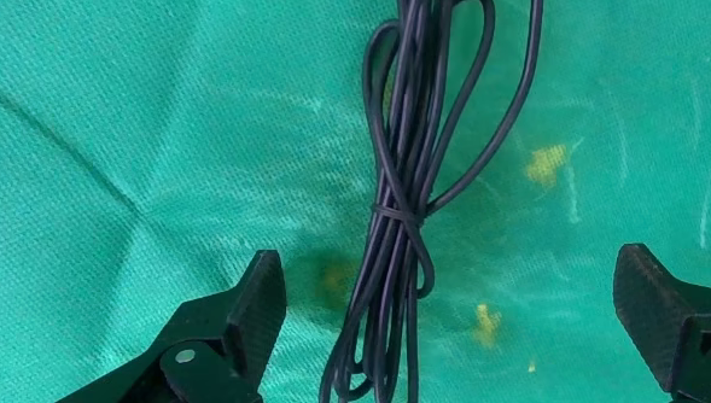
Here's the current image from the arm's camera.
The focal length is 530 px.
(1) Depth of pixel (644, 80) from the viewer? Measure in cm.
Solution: Approx. 16.9 centimetres
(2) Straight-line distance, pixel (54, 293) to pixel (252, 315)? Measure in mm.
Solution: Approx. 67 millimetres
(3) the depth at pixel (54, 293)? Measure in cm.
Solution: Approx. 15.3 centimetres
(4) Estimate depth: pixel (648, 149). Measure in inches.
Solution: Approx. 6.8 inches
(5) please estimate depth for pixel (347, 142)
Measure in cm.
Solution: Approx. 15.8 centimetres
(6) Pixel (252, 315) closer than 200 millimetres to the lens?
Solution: Yes
